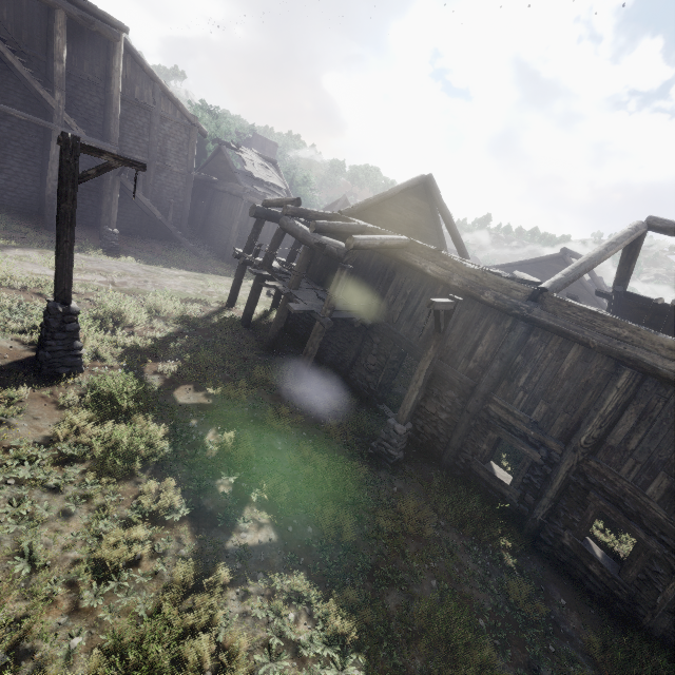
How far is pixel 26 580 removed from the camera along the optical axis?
432cm

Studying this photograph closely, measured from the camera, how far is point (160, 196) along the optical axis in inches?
893

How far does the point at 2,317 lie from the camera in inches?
340

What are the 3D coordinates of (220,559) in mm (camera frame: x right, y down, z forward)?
(-1818, 3464, 5266)

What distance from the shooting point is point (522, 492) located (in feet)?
27.5

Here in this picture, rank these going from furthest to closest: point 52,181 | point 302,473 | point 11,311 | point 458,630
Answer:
point 52,181
point 11,311
point 302,473
point 458,630

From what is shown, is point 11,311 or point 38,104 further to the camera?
point 38,104

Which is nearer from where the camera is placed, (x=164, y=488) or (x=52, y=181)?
(x=164, y=488)

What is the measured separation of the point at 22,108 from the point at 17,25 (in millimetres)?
3378

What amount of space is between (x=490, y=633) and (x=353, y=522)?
2.89 metres

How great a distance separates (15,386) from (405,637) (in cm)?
874

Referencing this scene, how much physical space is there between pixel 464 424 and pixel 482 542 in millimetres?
2872

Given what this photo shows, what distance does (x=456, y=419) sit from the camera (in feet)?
32.2

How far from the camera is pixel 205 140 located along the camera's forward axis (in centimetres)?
3059

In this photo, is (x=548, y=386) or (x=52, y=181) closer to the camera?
(x=548, y=386)

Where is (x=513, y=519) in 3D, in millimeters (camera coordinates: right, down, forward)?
(4423, 4582, 8500)

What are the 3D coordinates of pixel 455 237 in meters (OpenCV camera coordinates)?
(5.91, -5.01, 16.95)

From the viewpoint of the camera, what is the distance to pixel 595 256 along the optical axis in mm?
9578

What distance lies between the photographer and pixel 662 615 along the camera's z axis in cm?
644

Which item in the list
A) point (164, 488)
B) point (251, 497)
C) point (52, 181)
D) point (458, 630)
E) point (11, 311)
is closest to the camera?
point (458, 630)

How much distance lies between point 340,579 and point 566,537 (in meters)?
5.47

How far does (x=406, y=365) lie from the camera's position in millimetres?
17109

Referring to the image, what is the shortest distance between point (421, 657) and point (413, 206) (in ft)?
56.4
